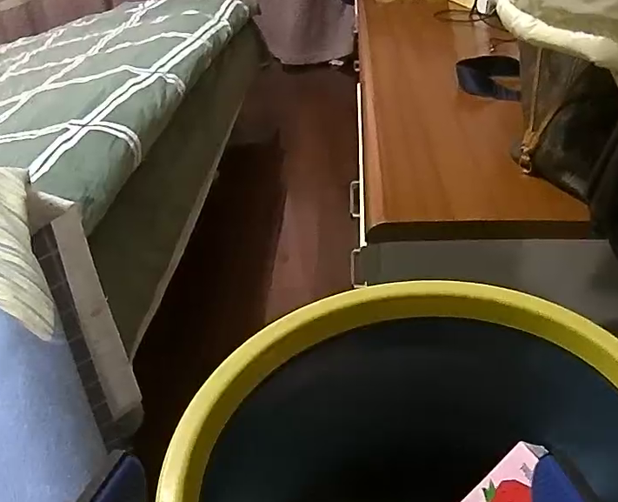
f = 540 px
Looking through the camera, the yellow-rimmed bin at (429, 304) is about 27.0 centimeters away.
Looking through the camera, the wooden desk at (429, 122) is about 74.1 centimeters away.
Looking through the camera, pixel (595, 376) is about 23.4 centimeters away.
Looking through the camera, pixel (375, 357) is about 27.7 centimeters away.
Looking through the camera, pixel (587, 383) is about 23.8 centimeters away.
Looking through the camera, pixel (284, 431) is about 26.1 centimeters away.
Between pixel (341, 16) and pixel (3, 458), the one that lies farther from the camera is pixel (341, 16).
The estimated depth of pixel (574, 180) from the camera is 54.4 centimeters.
